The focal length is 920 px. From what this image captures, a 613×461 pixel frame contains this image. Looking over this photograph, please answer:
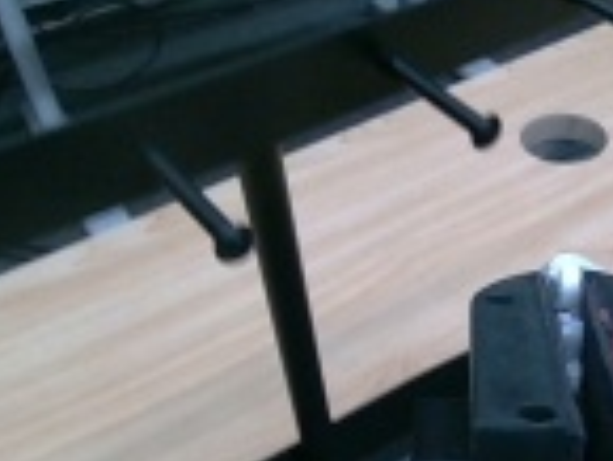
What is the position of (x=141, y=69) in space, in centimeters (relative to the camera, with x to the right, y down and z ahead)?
(-31.7, -31.8, 196.3)

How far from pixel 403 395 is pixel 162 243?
7.25 inches

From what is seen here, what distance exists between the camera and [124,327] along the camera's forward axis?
1.455ft

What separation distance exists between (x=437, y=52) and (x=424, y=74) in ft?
0.07

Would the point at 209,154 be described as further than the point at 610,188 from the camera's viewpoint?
No

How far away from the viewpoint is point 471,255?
44.9 centimetres

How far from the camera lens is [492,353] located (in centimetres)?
8.8

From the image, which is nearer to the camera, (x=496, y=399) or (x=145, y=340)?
(x=496, y=399)

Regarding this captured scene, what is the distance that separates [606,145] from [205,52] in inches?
61.42

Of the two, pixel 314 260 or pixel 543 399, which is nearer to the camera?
pixel 543 399

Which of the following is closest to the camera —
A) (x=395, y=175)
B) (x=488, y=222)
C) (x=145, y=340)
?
(x=145, y=340)

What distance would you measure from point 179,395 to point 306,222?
123mm

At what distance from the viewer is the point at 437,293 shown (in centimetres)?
43.1

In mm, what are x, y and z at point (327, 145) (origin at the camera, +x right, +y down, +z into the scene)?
(14, -48, 537)

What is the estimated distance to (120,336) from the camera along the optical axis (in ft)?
1.45

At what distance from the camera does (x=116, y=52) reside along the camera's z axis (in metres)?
2.02

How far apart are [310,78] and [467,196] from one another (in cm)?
27.0

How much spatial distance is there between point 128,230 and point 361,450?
203 mm

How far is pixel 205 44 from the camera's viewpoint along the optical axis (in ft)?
6.62

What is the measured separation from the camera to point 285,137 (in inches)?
9.12

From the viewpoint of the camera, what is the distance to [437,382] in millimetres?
352

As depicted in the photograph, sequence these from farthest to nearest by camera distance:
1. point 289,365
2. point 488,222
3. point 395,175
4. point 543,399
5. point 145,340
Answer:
point 395,175, point 488,222, point 145,340, point 289,365, point 543,399

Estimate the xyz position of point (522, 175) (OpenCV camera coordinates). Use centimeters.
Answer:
(11.8, -3.0, 49.3)
